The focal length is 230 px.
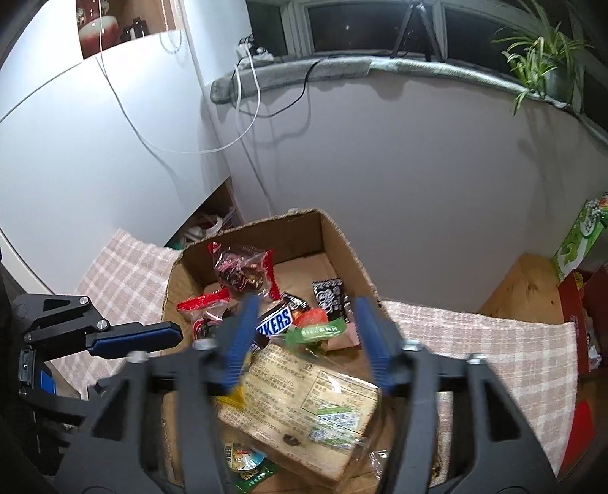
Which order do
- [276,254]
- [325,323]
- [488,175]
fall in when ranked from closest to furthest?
[325,323]
[276,254]
[488,175]

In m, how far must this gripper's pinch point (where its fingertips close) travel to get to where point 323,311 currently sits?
0.066

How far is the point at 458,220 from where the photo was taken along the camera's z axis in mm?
518

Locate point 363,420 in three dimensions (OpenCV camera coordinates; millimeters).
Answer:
(39, 120, 117)

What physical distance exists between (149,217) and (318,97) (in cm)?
49.1

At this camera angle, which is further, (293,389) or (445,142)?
(445,142)

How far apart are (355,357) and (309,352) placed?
49 mm

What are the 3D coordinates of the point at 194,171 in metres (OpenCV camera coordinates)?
(-0.314, -0.194, 0.593)

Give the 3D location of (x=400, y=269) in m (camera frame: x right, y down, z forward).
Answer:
(0.315, 0.098, 0.728)

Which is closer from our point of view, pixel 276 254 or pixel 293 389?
pixel 293 389

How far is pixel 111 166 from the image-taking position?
35.5 cm

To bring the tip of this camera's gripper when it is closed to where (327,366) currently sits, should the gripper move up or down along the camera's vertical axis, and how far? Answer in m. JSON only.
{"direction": "down", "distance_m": 0.052}

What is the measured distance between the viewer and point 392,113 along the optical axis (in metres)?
0.417

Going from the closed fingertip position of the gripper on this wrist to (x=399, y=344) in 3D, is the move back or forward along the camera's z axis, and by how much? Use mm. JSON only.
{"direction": "back", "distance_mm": 52}

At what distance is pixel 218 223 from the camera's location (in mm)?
743

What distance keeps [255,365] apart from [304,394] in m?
0.044

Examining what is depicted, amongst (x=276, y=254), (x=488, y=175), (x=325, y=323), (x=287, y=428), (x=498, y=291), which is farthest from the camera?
(x=498, y=291)

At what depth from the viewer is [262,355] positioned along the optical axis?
6.36 inches

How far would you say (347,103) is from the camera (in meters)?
0.440

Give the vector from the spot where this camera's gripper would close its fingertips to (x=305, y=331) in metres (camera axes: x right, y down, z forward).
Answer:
(-0.001, 0.036, 0.046)

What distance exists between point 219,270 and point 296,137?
44.1 cm

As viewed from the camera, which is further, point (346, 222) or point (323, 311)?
point (346, 222)

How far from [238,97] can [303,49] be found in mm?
778

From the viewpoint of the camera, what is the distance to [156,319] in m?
0.239

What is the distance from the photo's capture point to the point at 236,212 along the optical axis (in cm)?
84.1

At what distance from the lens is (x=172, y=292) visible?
19.7 cm

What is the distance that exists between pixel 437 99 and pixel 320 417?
1.724 ft
